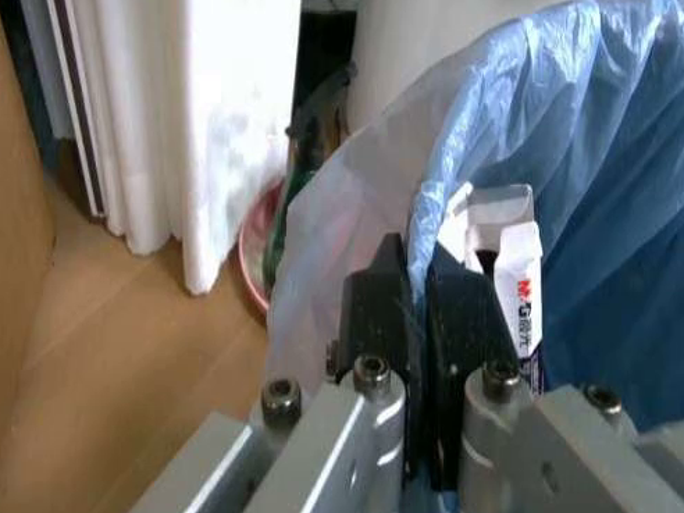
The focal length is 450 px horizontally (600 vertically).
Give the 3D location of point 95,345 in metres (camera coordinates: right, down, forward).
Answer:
(-0.272, 0.074, 0.515)

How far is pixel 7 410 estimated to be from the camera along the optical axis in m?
0.444

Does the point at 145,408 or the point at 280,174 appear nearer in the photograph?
the point at 145,408

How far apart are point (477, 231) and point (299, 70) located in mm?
698

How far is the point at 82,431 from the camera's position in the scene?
1.532ft

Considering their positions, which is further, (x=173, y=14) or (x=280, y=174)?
(x=280, y=174)

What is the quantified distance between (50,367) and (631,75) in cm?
55.1

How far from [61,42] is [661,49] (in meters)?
0.499

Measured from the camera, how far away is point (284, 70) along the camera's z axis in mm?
555

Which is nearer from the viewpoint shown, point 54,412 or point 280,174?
point 54,412

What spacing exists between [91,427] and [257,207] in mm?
271

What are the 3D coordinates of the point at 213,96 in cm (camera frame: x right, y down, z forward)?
(-12.7, -11.9, 45.7)

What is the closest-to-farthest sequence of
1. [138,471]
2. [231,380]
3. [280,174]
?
[138,471] < [231,380] < [280,174]

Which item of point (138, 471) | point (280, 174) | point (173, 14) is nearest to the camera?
point (173, 14)

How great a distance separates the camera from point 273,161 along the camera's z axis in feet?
2.049

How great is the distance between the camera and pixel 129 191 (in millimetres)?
531

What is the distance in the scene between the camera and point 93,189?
0.550 metres

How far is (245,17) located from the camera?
1.504 feet

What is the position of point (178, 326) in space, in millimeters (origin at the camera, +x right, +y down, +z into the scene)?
(-192, 62, 546)

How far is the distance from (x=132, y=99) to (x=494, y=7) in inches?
15.43

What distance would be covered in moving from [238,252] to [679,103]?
1.711ft

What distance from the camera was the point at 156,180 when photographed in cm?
53.1

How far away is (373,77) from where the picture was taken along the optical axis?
25.01 inches
